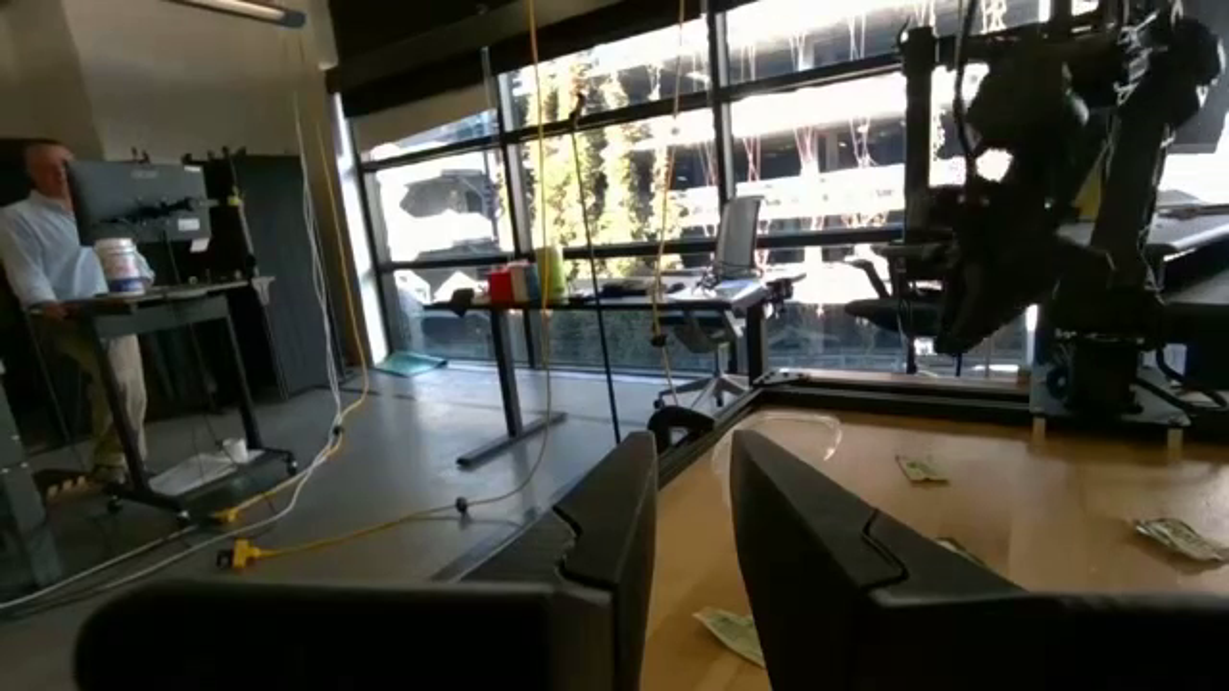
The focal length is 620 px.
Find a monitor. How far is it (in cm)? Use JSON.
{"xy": [143, 202], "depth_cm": 239.5}
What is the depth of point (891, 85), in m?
2.762
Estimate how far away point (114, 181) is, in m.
2.306
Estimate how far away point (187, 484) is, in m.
2.569
